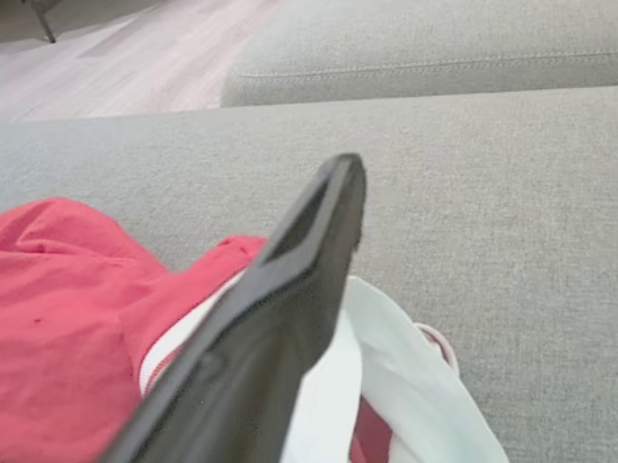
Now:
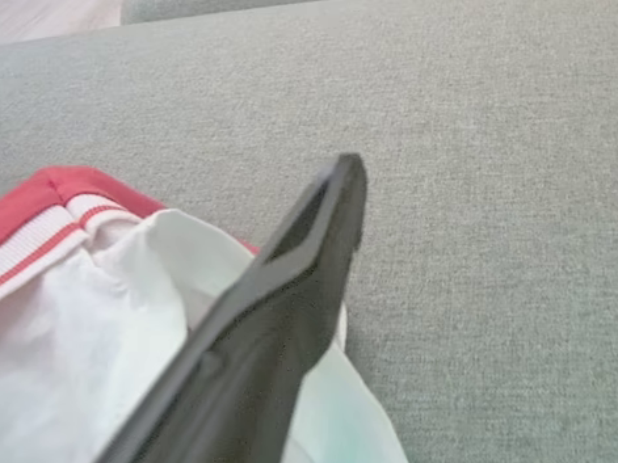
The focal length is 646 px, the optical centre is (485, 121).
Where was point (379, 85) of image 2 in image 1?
[472, 181]
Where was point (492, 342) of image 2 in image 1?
[576, 406]
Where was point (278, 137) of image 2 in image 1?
[388, 219]
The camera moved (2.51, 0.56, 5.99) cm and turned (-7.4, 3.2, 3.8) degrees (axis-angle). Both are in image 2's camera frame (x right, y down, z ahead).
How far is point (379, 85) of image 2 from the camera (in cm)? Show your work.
Same point in image 1: (472, 181)
Lens distortion: small
Without the rotation = (472, 181) rotated by (7.4, -3.2, -3.8) degrees = (437, 99)
Parallax in x = 437 - 379 = 58 px
Pixels from centre = 437 - 485 = -48 px
Depth = (focal length * move right - pixels from centre * move ahead) / parallax = (646 * 2.51 - (-48) * 5.99) / 58 = (1621.46 - (-287.52)) / 58 = 1908.98 / 58 = 32.9 cm
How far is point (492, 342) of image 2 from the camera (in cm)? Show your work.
Same point in image 1: (576, 406)
Lens distortion: small
Without the rotation = (576, 406) rotated by (7.4, -3.2, -3.8) degrees = (551, 305)
Parallax in x = 551 - 492 = 59 px
Pixels from centre = 551 - 485 = 66 px
Depth = (focal length * move right - pixels from centre * move ahead) / parallax = (646 * 2.51 - 66 * 5.99) / 59 = (1621.46 - 395.34) / 59 = 1226.12 / 59 = 20.8 cm
